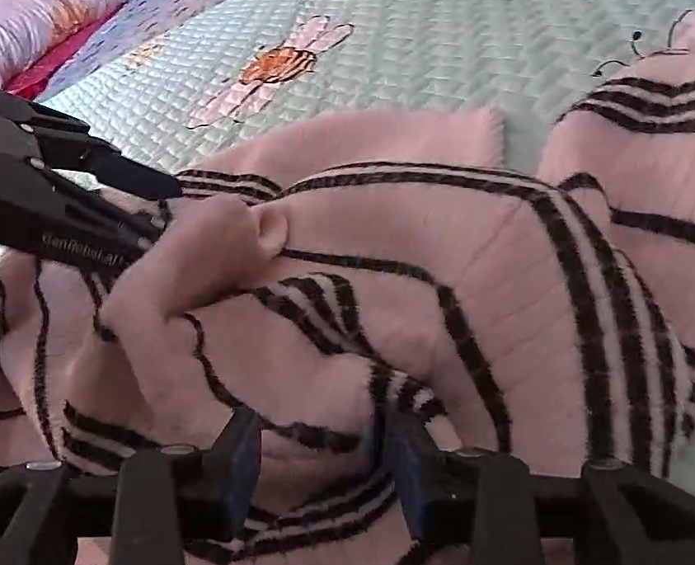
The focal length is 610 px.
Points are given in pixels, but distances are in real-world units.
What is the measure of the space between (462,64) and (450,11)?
9.9cm

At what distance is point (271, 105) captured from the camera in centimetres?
47.3

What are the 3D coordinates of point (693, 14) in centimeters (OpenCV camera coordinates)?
(20.2, -15.4, 29.2)

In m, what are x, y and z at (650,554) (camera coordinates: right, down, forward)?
(0.035, 0.031, 0.060)

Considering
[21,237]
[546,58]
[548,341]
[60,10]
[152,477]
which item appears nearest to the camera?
[152,477]

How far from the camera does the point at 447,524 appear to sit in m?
0.088

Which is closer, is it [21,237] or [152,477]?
[152,477]

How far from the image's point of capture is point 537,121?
0.952 ft

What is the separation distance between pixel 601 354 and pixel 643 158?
80 millimetres

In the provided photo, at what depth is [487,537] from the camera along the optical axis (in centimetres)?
6.9

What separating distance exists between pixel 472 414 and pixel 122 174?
0.178 meters

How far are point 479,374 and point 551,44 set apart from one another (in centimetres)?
26.9

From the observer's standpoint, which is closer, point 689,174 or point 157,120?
point 689,174

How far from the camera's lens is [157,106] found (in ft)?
2.041

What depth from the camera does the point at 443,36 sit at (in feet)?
1.356

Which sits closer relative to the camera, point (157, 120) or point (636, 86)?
point (636, 86)

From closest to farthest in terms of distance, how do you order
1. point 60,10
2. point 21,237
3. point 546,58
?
point 21,237 → point 546,58 → point 60,10

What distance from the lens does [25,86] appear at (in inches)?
45.53

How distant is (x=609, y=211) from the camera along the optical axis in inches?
6.86

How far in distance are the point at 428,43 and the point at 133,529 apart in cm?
41.1

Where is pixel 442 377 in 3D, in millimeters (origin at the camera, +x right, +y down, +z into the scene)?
(23, 23, 150)

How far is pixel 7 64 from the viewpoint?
3.667 ft

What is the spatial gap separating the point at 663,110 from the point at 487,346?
10.7 centimetres
